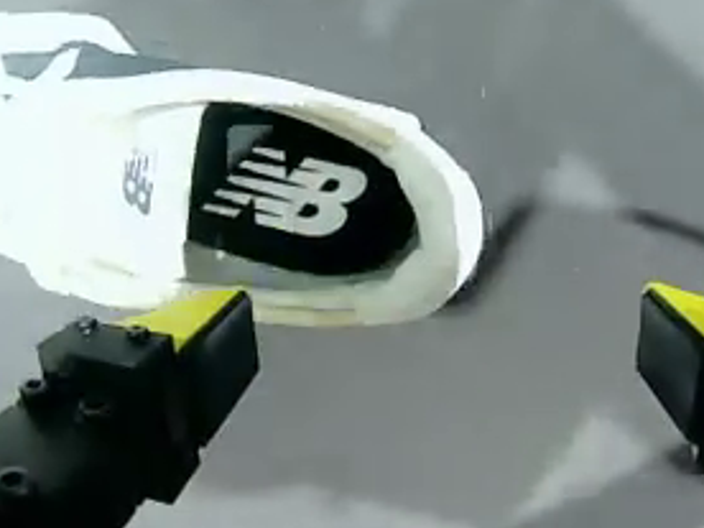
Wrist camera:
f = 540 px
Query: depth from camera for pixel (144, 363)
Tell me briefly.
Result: Somewhere near 3.3 in.
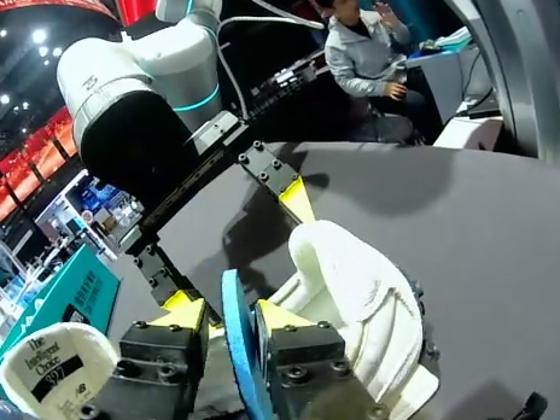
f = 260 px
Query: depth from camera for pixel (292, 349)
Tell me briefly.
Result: Somewhere near 2.9 in.
